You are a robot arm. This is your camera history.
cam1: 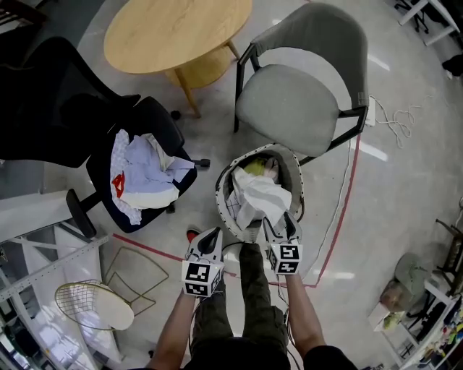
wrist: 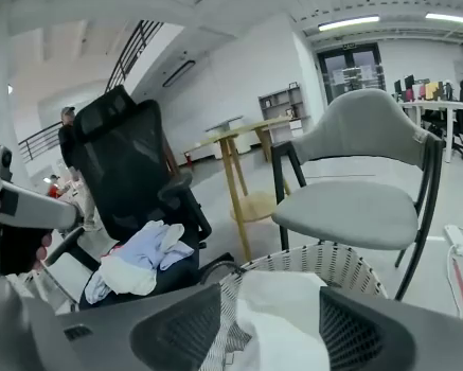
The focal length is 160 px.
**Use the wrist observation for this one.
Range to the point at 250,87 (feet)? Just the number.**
9.9

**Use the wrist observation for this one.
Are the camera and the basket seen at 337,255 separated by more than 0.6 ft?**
Yes.

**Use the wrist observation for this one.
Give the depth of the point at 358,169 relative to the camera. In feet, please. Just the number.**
4.9

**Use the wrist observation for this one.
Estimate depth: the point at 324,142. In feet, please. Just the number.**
1.9

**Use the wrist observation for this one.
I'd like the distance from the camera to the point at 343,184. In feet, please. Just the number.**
1.6

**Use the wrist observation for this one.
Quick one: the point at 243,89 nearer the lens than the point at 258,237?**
No.

